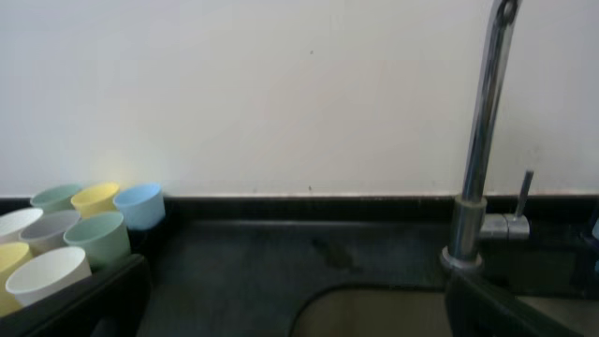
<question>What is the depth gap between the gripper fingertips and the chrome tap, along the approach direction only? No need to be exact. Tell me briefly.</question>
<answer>The chrome tap: 24 cm.</answer>
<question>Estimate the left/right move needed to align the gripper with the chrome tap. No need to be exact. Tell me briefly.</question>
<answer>About 21 cm to the right, I think.</answer>
